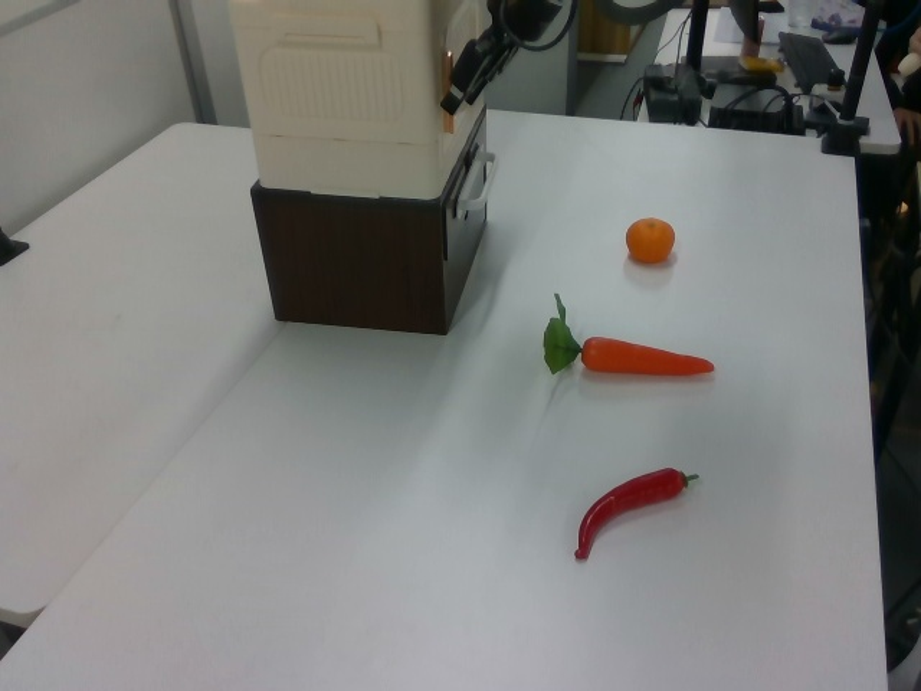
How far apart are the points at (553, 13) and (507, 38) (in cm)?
5.8
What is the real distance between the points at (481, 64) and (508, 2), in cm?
7.2
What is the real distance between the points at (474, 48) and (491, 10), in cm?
5.0
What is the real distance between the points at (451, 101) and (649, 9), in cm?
28.8
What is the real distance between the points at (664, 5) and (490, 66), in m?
0.247
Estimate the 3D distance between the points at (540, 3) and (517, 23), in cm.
3.3
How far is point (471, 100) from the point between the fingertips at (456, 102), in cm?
2.9
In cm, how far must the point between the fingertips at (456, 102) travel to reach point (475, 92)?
3.2
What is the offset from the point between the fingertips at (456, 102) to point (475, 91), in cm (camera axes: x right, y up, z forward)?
2.4, 1.8, 1.3
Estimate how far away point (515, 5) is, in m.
0.972
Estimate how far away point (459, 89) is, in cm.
104.4
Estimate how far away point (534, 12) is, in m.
0.974
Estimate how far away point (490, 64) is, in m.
1.034
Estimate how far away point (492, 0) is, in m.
0.992
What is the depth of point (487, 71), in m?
1.030
